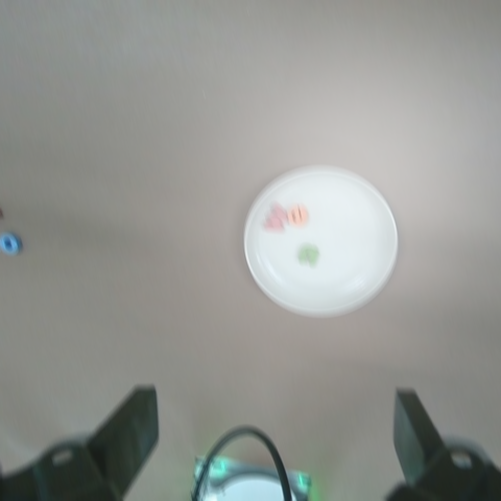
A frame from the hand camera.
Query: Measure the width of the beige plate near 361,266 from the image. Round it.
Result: roughly 20cm
